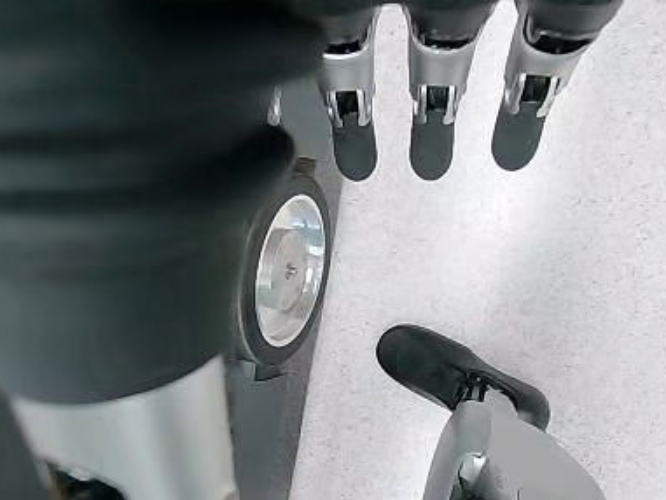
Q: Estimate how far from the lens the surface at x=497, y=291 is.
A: 56.6 centimeters
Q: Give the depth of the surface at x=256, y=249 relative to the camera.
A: 44.6 centimeters
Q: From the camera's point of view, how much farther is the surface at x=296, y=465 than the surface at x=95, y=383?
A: 55.8 centimeters
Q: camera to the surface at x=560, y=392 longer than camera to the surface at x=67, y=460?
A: yes
